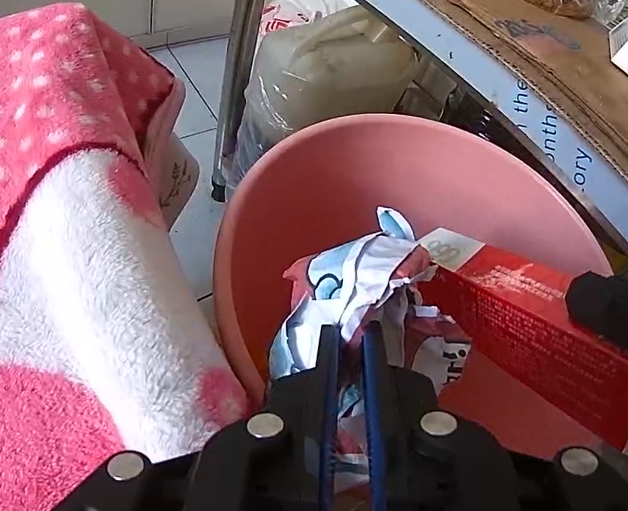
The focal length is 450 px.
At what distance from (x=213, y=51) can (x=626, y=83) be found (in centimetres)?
97.3

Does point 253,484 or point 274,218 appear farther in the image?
point 274,218

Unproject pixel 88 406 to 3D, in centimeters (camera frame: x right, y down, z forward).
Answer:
(-6.5, 4.4, 11.4)

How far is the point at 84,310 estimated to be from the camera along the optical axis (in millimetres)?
121

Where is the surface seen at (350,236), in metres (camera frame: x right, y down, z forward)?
(0.026, -0.014, 0.323)

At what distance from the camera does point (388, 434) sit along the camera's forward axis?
78 millimetres

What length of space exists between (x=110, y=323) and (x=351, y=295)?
0.227ft

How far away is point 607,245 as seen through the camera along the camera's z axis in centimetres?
26.3

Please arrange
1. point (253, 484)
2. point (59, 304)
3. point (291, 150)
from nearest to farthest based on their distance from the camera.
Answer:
point (253, 484)
point (59, 304)
point (291, 150)

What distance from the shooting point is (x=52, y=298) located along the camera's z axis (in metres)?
0.125

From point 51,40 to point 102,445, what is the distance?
0.188m

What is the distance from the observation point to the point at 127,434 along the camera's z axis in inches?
4.18

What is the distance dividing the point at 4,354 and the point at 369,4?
34.8 cm

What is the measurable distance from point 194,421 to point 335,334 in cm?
4.4

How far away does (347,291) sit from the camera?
0.128m

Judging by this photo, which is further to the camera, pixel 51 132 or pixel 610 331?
pixel 51 132

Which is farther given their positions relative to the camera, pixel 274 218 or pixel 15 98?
pixel 274 218

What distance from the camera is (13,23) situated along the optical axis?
0.592 ft

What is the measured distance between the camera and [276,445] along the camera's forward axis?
2.97 inches

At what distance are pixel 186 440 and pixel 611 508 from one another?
3.73 inches

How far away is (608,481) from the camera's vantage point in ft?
0.187

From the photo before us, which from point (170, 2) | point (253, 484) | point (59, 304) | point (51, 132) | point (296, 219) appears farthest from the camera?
point (170, 2)

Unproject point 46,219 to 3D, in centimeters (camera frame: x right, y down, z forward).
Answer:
(-9.1, -1.1, 13.5)
